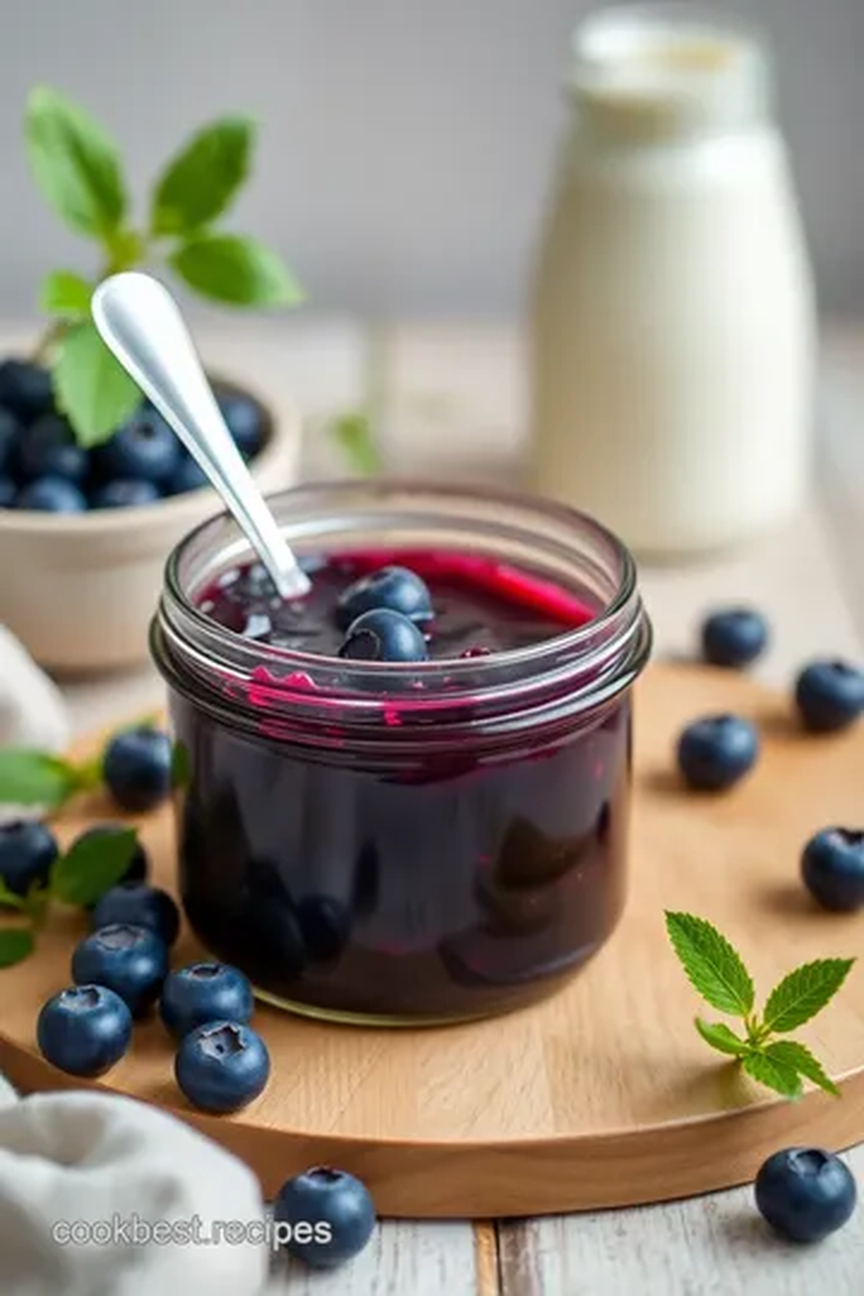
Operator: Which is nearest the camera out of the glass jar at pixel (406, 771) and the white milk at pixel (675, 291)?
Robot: glass jar
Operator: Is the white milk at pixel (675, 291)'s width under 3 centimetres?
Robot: No
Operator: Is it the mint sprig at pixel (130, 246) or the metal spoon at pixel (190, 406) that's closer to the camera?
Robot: metal spoon
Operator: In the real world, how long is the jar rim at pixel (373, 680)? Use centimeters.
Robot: 8.2
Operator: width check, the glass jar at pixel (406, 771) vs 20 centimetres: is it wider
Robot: No
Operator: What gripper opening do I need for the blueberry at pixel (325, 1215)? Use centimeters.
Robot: 1.5
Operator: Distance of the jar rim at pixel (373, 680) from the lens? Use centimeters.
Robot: 56.2
